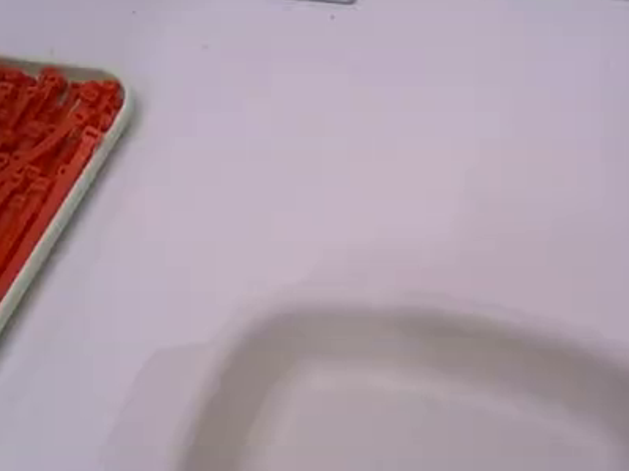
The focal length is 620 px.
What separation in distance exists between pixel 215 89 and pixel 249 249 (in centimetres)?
12.6

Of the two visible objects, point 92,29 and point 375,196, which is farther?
point 92,29

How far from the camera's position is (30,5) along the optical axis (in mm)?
472

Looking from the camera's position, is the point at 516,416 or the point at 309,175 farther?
the point at 309,175

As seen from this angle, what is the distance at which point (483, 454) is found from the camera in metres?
0.241

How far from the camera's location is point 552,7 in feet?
1.324

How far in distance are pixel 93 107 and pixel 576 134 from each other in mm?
277

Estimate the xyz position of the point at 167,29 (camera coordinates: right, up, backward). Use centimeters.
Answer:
(-9.8, 13.8, -43.7)

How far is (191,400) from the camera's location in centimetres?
23.1

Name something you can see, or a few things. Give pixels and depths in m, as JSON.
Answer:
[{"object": "bowl", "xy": [443, 323], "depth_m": 0.246}]

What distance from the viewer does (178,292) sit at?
1.015 ft

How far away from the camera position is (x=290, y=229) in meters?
0.323

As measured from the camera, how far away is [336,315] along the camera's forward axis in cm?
25.4

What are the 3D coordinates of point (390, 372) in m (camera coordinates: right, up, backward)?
(0.033, -0.060, -0.264)

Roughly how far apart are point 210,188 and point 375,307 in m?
0.138

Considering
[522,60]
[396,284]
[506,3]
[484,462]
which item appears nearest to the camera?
[484,462]

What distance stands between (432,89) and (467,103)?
2.3 cm

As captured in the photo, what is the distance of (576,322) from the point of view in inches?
10.70
